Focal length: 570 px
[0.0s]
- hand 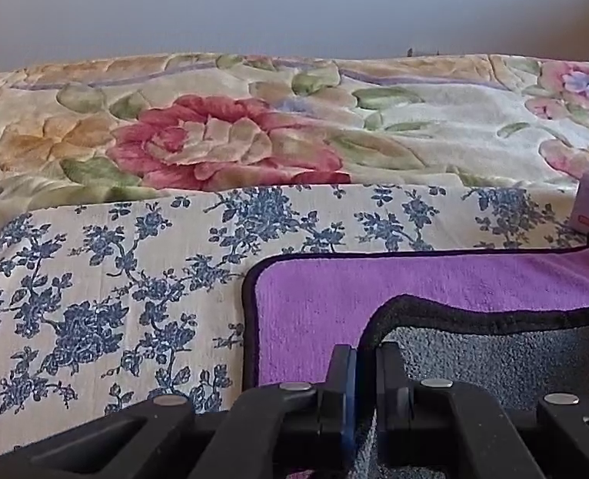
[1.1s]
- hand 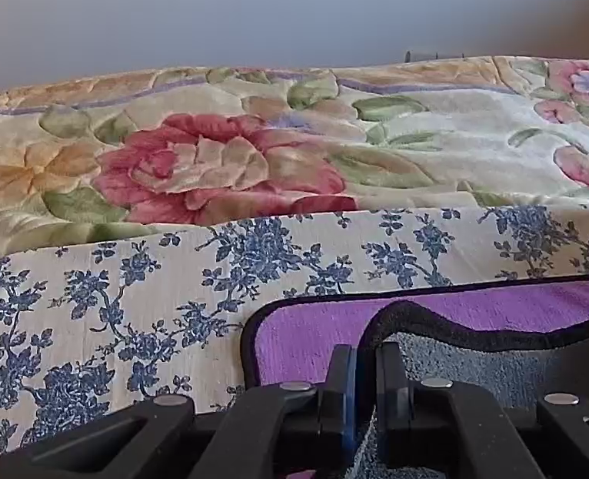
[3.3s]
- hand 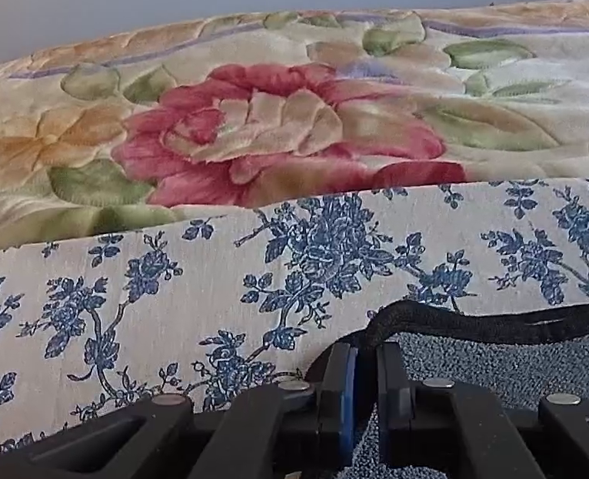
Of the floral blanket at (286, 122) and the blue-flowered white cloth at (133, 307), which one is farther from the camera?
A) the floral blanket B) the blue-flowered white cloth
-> A
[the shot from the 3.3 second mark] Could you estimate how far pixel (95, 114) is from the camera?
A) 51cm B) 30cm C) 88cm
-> A
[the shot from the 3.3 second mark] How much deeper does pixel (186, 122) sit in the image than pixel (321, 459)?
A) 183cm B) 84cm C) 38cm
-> C
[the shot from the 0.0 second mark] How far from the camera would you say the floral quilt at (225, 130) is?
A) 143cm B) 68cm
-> B
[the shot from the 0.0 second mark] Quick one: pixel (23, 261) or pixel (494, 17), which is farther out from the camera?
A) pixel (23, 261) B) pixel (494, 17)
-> B
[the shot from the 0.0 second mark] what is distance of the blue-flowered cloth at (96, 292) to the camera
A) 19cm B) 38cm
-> B
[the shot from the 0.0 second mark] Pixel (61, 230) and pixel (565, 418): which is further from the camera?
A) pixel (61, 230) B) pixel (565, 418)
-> A
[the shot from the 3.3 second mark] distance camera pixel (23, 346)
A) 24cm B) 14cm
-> A
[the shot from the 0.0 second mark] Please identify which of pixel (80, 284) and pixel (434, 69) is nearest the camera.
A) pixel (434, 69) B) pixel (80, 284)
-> B
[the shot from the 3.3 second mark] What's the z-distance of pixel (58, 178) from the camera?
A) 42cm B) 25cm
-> A
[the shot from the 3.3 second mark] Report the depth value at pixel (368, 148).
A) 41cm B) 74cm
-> A
